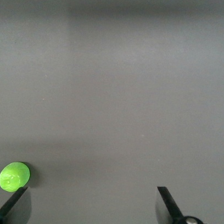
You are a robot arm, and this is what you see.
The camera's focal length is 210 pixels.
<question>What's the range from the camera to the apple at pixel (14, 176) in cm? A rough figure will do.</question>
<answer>Roughly 55 centimetres</answer>
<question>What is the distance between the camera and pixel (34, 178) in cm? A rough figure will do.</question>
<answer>Roughly 61 centimetres</answer>
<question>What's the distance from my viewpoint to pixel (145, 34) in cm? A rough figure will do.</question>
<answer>Roughly 56 centimetres</answer>
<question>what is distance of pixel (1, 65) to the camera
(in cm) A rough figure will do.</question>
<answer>Roughly 57 centimetres</answer>
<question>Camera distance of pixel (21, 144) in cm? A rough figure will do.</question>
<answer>Roughly 60 centimetres</answer>
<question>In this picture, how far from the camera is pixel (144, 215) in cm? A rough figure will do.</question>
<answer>Roughly 63 centimetres</answer>
